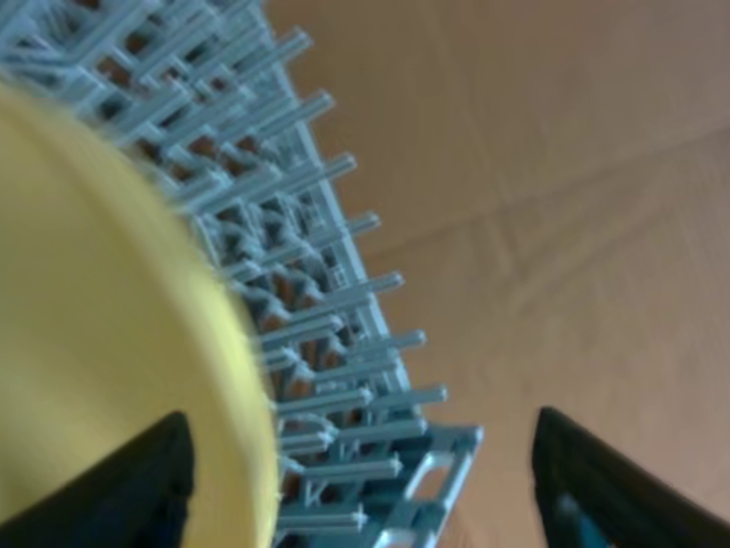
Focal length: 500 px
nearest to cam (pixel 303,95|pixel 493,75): Pixel 493,75
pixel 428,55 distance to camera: 0.462 metres
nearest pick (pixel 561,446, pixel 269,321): Pixel 561,446
